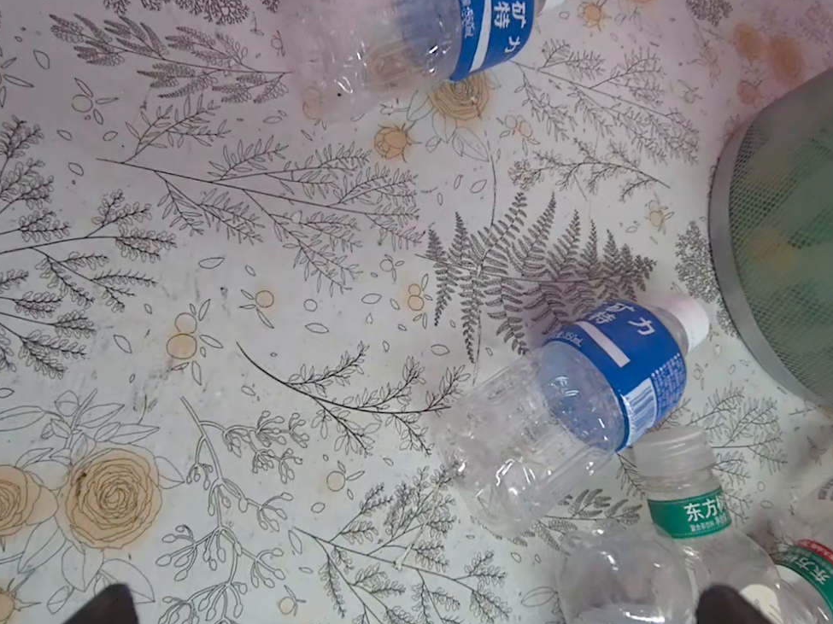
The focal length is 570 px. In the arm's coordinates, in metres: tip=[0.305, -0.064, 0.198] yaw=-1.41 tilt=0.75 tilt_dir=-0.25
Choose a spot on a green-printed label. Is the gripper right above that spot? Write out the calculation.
Green-printed label: pixel (688, 517)
Going straight down, the gripper lands at: (274, 490)
Gap right in the image ~ 0.210 m
Gap up in the image ~ -0.019 m
Image right, in the arm's axes = (cos(yaw), sin(yaw)) = (cos(-1.41), sin(-1.41)) = (0.160, -0.987)
Image up, in the arm's axes = (-sin(yaw), cos(yaw)) = (0.987, 0.160)
Move = gap right * image right + gap up * image up = 0.210 * (0.160, -0.987) + (-0.019) * (0.987, 0.160) = (0.015, -0.210) m
Goal = tip + move = (0.305, -0.064) + (0.015, -0.210) = (0.320, -0.274) m
Distance to move = sqrt(0.015**2 + (-0.210)**2) = 0.211 m
Lined up (within 0.02 m)? 0.211 >= 0.02, so no
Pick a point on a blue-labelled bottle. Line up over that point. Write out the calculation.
Blue-labelled bottle: pixel (397, 23)
Going straight down, the gripper lands at: (274, 490)
Gap right in the image ~ 0.036 m
Gap up in the image ~ 0.193 m
Image right, in the arm's axes = (cos(yaw), sin(yaw)) = (cos(-1.41), sin(-1.41)) = (0.160, -0.987)
Image up, in the arm's axes = (-sin(yaw), cos(yaw)) = (0.987, 0.160)
Move = gap right * image right + gap up * image up = 0.036 * (0.160, -0.987) + 0.193 * (0.987, 0.160) = (0.196, -0.005) m
Goal = tip + move = (0.305, -0.064) + (0.196, -0.005) = (0.501, -0.069) m
Distance to move = sqrt(0.196**2 + (-0.005)**2) = 0.196 m
Already lined up (within 0.02 m)? 0.196 >= 0.02, so no
